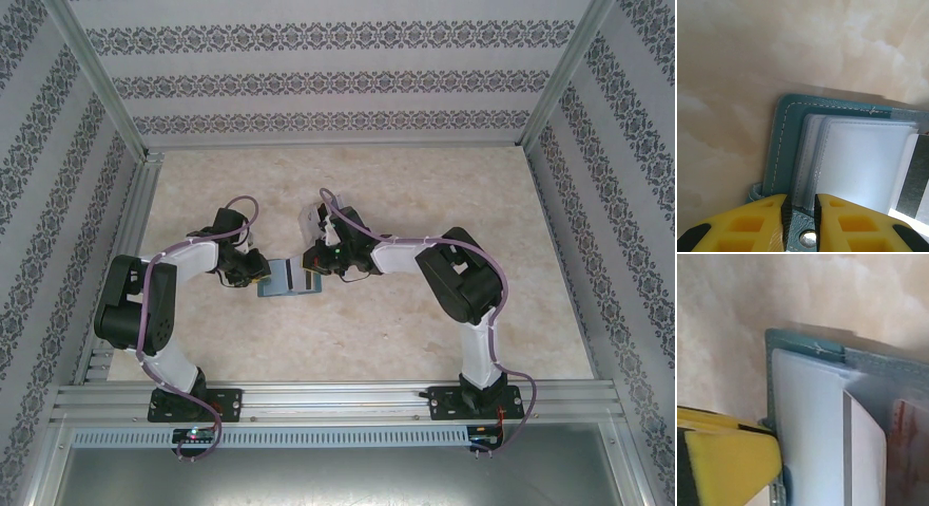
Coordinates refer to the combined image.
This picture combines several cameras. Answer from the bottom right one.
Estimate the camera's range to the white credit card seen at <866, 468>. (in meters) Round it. About 0.12 m.
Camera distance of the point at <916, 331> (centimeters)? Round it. About 12 cm.
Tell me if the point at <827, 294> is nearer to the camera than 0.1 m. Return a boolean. False
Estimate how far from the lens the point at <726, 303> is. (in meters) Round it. About 0.24 m.
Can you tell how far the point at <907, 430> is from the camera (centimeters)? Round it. About 11 cm.
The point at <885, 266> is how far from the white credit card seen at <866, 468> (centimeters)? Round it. About 6 cm.
